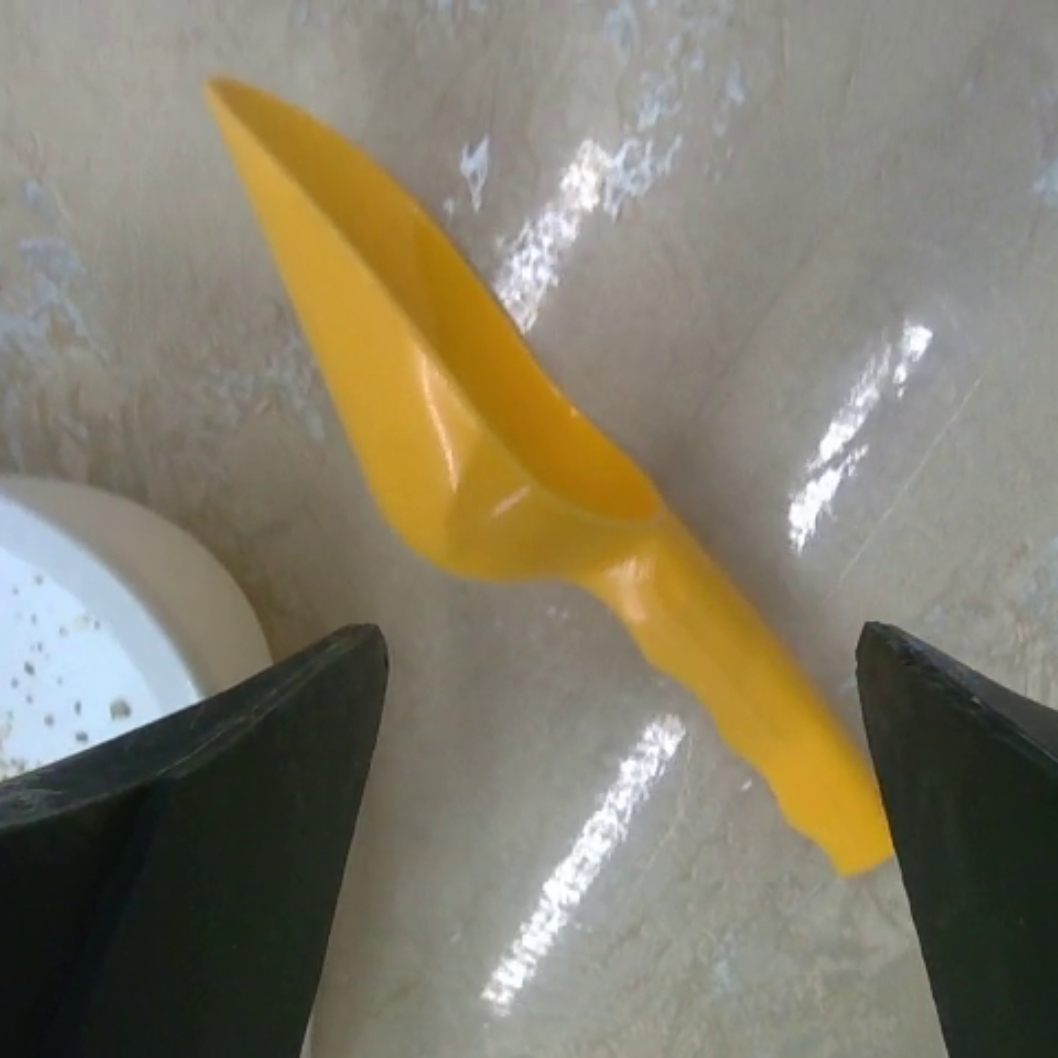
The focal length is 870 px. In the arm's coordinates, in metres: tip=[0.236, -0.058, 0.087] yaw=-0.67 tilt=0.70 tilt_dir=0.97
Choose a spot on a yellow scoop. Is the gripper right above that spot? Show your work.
Yellow scoop: at (494, 479)
Where the gripper would land: (632, 592)
Gap right in the image ≈ -0.025 m
Gap up in the image ≈ 0.027 m
Image right, in the arm's axes = (cos(yaw), sin(yaw)) = (cos(-0.67), sin(-0.67)) = (0.784, -0.621)
Image up, in the arm's axes = (-sin(yaw), cos(yaw)) = (0.621, 0.784)
Move = gap right * image right + gap up * image up = -0.025 * (0.784, -0.621) + 0.027 * (0.621, 0.784) = (-0.003, 0.037) m
Goal = tip + move = (0.236, -0.058) + (-0.003, 0.037) = (0.233, -0.021) m
Length of the move = sqrt((-0.003)^2 + 0.037^2) = 0.037 m
Lined up (within 0.02 m)? 0.037 >= 0.02, so no
